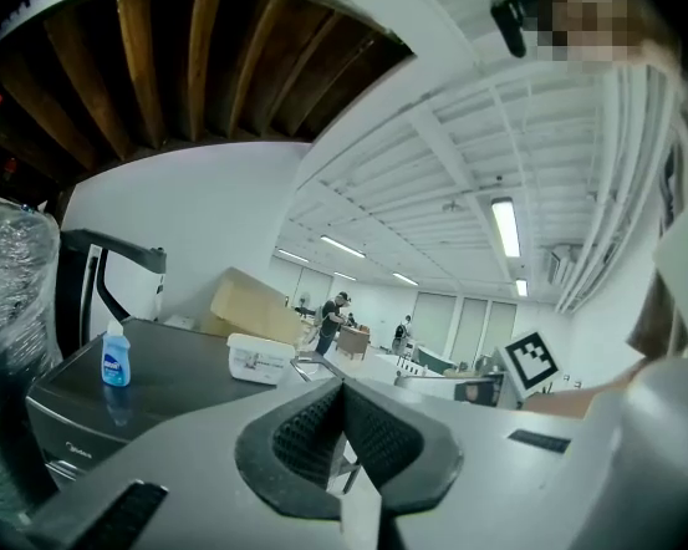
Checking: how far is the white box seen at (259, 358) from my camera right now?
about 39.1 centimetres
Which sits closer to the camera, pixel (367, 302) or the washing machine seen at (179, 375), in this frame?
the washing machine seen at (179, 375)
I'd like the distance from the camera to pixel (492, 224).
about 195.2 centimetres
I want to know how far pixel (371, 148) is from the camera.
about 171.1 centimetres
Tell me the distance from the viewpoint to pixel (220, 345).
about 53.0 centimetres
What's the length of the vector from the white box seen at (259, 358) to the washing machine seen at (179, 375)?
about 18.6 centimetres
